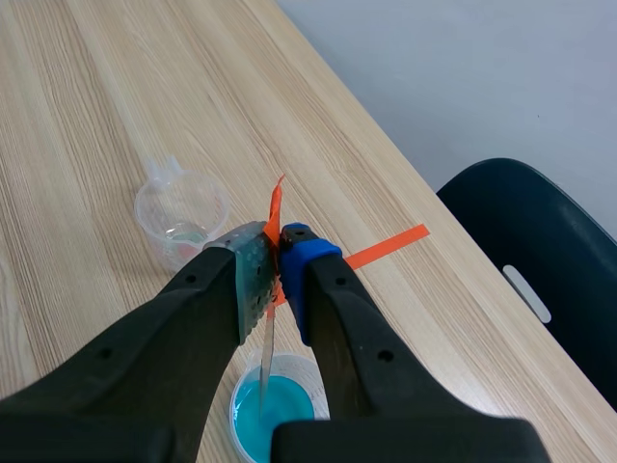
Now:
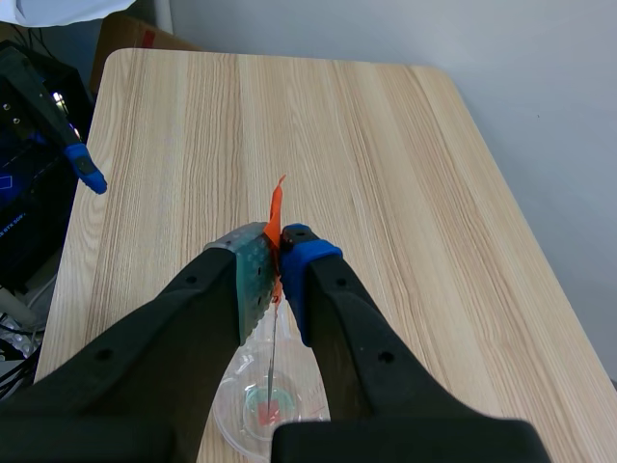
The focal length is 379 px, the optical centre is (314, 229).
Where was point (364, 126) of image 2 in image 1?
[204, 40]
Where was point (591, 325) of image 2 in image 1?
[432, 185]
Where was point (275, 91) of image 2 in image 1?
[112, 21]
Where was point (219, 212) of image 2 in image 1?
[95, 125]
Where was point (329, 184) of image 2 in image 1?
[186, 88]
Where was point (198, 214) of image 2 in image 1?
[75, 130]
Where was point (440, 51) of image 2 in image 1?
out of view
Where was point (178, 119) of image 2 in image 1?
[21, 55]
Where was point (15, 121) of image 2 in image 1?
out of view
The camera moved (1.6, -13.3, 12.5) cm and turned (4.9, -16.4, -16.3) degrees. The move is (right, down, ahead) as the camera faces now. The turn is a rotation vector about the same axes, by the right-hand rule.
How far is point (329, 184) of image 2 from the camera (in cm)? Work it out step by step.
Same point in image 1: (186, 88)
Lens distortion: small
Corrected for the turn = (186, 88) rotated by (-4.9, 16.4, 16.3) degrees = (336, 115)
Shift in y = 115 - 184 = -69 px
Pixels from centre = 115 - 229 = -114 px
Depth = (focal length * move down - pixels from centre * move ahead) / shift = (379 * (-13.3) - (-114) * 12.5) / (-69) = (-5040.7 - (-1425)) / (-69) = -3615.7 / (-69) = 52.4 cm
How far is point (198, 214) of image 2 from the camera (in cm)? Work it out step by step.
Same point in image 1: (75, 130)
Lens distortion: small
Corrected for the turn = (75, 130) rotated by (-4.9, 16.4, 16.3) degrees = (235, 132)
Shift in y = 132 - 214 = -82 px
Pixels from centre = 132 - 229 = -97 px
Depth = (focal length * move down - pixels from centre * move ahead) / shift = (379 * (-13.3) - (-97) * 12.5) / (-82) = (-5040.7 - (-1212.5)) / (-82) = -3828.2 / (-82) = 46.7 cm
